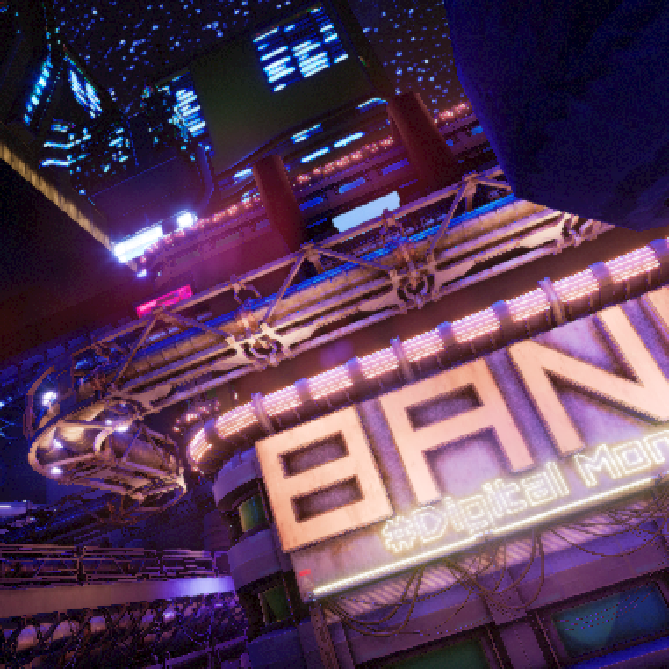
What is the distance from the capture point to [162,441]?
88.6ft

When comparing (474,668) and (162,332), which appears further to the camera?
(162,332)

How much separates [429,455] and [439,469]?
0.49 metres

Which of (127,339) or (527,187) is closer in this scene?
(527,187)

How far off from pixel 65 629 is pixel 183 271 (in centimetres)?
4755

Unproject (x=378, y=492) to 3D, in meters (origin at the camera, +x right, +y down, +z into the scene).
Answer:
(1.18, 4.47, 16.11)

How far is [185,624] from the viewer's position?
2491 cm

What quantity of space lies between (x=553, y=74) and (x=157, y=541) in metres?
51.0

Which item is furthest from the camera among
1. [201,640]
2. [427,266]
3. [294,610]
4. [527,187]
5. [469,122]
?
[469,122]

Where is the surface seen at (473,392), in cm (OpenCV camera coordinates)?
(403, 170, 1697)

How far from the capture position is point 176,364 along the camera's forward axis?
16.4 m

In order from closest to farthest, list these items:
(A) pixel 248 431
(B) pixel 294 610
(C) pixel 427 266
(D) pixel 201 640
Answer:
(C) pixel 427 266 < (B) pixel 294 610 < (A) pixel 248 431 < (D) pixel 201 640

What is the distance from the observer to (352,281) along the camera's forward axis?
16.2m

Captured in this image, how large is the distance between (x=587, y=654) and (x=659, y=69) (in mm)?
18222

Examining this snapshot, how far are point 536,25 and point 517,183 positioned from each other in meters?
0.60

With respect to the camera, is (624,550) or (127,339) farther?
(127,339)

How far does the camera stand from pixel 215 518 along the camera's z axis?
145ft

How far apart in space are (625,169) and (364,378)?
17107 mm

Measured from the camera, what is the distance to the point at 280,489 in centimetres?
1674

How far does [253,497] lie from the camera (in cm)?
1963

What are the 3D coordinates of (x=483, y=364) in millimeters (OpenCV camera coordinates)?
(4292, 862, 16778)

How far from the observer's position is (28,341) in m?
68.3

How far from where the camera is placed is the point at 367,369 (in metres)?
18.5
